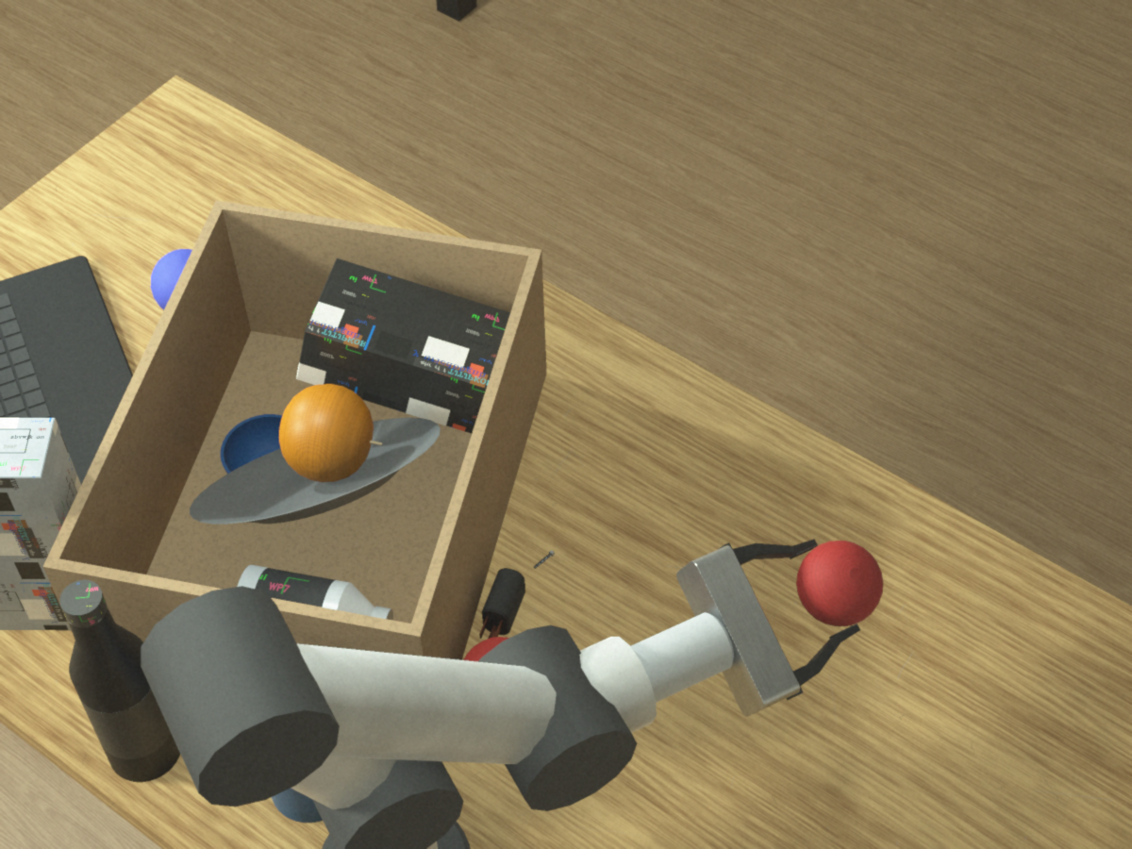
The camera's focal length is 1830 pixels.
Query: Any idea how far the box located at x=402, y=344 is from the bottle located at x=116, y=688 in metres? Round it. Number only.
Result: 0.4
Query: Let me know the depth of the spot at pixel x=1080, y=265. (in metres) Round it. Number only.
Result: 3.0
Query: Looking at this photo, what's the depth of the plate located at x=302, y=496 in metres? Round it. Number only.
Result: 1.5
